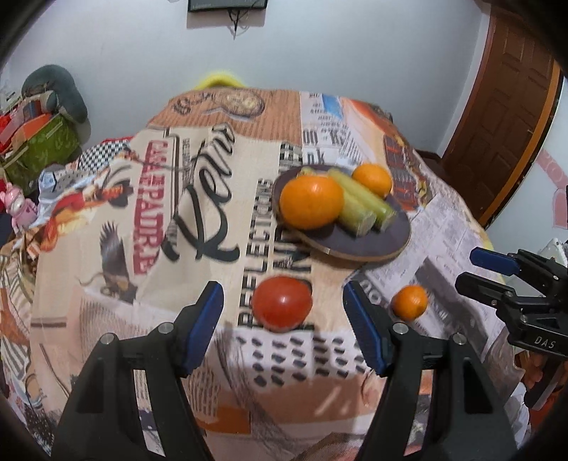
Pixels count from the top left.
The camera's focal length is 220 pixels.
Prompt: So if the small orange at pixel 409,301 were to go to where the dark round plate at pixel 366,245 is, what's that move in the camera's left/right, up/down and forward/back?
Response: left: 1.0in, then up: 2.1in, then forward: 2.6in

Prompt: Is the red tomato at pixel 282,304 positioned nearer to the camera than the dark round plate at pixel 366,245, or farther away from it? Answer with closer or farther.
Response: closer

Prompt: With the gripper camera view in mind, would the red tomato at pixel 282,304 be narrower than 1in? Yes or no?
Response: no

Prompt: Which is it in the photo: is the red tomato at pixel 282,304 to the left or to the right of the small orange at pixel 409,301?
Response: left

